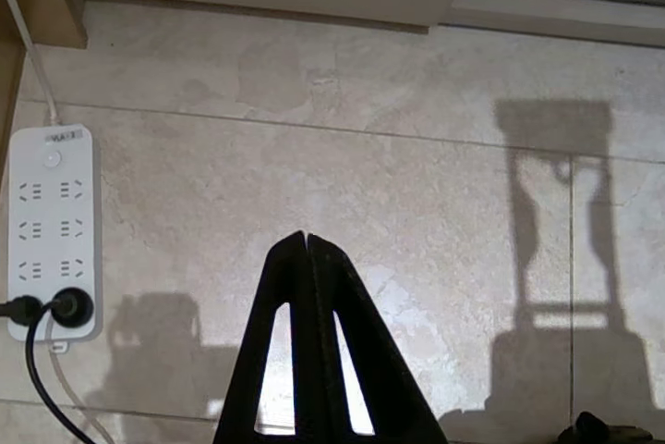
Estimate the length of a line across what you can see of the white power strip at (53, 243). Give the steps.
True span: about 22.5 cm
Edge pixels: (51, 127), (55, 342)
Apparent span = sqrt((55 - 51)^2 + (342 - 127)^2) = 215 px
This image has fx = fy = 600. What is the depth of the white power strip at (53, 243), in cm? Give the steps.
Depth = focal length * true span / apparent span = 600 * 22.5 / 215 = 62.8 cm
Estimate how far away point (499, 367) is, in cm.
63.1
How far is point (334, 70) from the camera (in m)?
0.685
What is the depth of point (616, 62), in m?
0.696
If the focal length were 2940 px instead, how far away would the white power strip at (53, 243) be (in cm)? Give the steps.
Depth = focal length * true span / apparent span = 2940 * 22.5 / 215 = 307.7 cm
